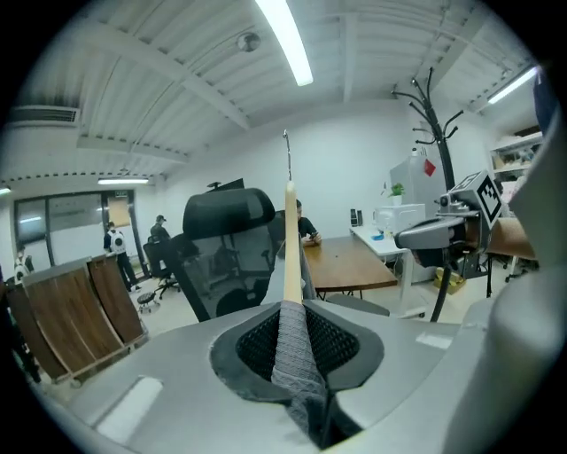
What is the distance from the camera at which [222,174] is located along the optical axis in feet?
7.389

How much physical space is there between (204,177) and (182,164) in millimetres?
975

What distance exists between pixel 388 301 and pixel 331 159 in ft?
6.213

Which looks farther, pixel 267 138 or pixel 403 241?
pixel 267 138

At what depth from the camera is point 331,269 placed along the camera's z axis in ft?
2.387

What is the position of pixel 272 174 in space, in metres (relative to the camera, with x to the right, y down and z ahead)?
(-0.205, -0.859, 1.993)

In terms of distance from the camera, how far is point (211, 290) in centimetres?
40.6

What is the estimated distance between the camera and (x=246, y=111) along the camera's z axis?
169.2cm

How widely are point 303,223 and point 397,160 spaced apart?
1.647 m

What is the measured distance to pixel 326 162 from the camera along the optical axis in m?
1.743

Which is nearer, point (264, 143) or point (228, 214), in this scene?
point (228, 214)

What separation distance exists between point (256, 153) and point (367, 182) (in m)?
1.759

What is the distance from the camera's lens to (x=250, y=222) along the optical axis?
502 millimetres

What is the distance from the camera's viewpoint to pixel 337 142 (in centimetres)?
164.0

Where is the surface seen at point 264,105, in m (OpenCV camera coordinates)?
(-0.332, -1.939, 1.646)

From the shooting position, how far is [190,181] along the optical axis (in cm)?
252.9

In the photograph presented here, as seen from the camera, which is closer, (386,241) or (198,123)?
(386,241)

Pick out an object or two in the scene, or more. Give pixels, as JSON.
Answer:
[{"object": "black tree-shaped coat rack", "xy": [435, 120]}]
